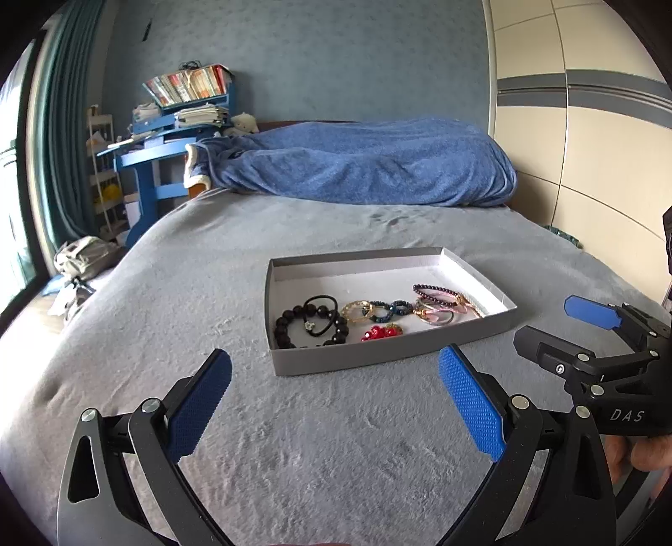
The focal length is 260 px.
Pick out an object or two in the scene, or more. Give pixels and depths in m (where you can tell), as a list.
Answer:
- cream wardrobe [588,147]
- grey bedspread [210,273]: 0.396 m
- rumpled blue blanket [370,164]: 0.915 m
- black bead bracelet [288,326]
- purple bead bracelet [435,292]
- shallow grey box [378,357]: 0.236 m

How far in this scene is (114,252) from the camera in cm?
125.3

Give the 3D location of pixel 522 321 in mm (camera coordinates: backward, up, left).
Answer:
(-294, -62, -264)

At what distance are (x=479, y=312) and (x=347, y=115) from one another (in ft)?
5.449

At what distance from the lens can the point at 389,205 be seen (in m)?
0.908

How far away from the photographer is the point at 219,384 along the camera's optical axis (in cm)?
9.4

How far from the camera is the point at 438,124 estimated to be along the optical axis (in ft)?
3.434

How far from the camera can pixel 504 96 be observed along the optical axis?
1.291 m

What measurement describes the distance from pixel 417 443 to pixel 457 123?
54.25 inches

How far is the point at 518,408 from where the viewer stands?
0.060 m

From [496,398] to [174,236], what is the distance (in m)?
0.627

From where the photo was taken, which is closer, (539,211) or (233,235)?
(233,235)

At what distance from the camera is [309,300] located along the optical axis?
1.030ft

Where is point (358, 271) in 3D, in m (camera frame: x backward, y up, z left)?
(-0.403, 0.009, -0.034)

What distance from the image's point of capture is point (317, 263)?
0.384 m

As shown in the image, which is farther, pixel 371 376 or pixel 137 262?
pixel 137 262

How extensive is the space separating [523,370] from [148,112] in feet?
6.826

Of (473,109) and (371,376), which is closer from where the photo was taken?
(371,376)
